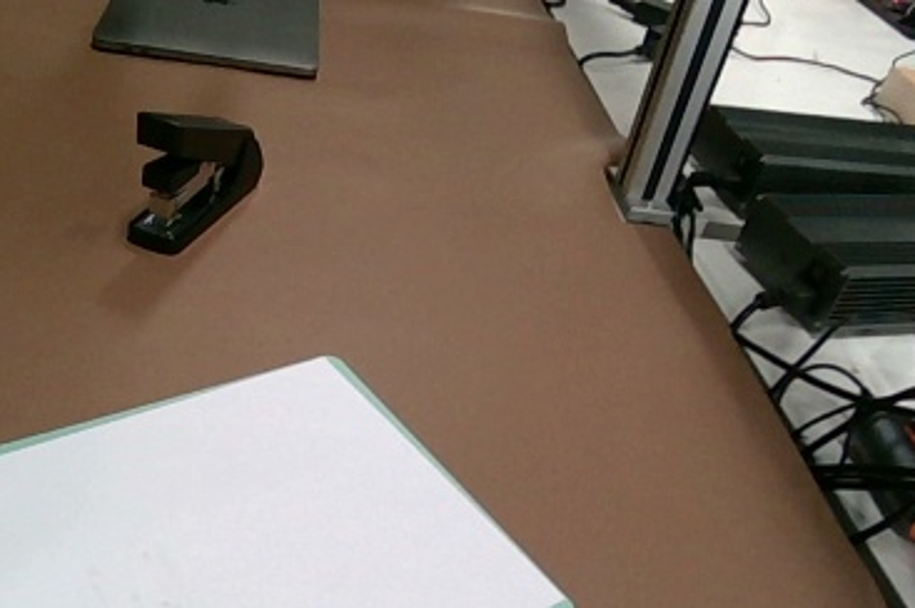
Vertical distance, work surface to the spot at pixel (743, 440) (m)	0.00
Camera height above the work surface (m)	0.35
